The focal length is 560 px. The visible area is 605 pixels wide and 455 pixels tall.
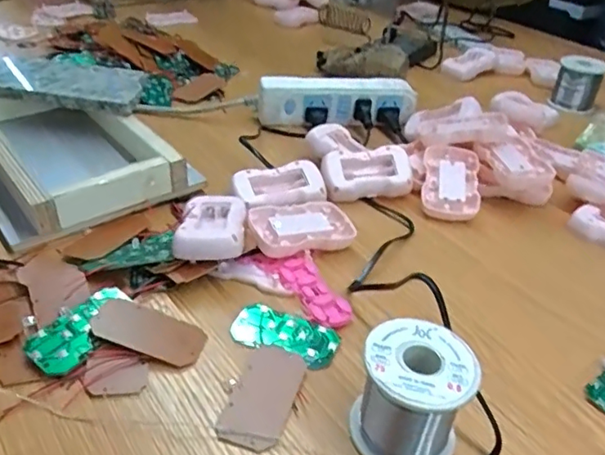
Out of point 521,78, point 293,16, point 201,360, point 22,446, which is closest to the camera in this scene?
point 22,446

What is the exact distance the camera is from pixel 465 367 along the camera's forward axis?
0.306m

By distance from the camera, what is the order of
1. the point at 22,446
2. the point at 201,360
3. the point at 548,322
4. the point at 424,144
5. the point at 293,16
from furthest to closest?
the point at 293,16 > the point at 424,144 > the point at 548,322 > the point at 201,360 > the point at 22,446

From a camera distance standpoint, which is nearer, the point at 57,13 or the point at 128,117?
the point at 128,117

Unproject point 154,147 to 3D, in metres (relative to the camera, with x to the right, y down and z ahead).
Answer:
(-0.149, -0.080, 0.568)

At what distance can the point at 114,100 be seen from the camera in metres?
0.575

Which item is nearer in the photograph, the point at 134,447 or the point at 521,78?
the point at 134,447

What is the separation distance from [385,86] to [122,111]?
308 millimetres

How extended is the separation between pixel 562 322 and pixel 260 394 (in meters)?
0.236

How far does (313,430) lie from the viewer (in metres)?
0.337

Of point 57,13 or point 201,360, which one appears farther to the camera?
point 57,13

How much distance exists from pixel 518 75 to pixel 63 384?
32.73 inches

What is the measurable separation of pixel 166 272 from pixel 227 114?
32.7 centimetres

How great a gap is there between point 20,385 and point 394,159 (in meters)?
0.376

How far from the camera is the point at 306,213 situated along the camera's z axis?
49.4 centimetres

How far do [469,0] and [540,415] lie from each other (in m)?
1.050

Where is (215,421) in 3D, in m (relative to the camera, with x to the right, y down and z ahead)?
(-0.051, 0.114, 0.333)

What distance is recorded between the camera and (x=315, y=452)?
0.323 metres

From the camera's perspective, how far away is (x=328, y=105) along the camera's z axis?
0.679 metres

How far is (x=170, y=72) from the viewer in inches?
30.02

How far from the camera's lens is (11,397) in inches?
13.26

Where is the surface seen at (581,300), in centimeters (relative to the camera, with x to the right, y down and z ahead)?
(22.3, 5.8, 45.1)

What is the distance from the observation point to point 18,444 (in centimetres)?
31.5
